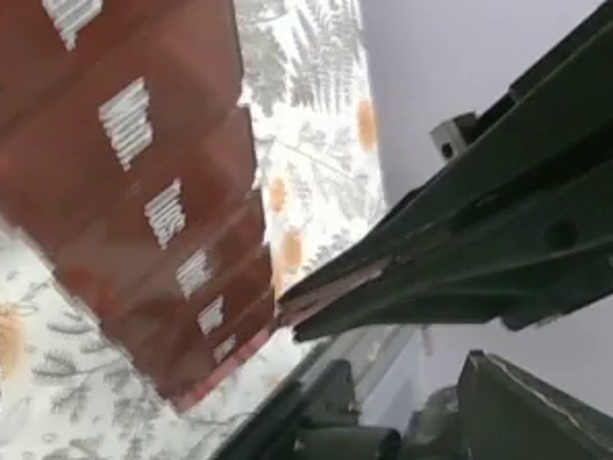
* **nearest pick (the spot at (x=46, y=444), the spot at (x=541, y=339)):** the spot at (x=46, y=444)
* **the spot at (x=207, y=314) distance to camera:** 189 millimeters
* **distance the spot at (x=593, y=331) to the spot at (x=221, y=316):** 572 millimeters
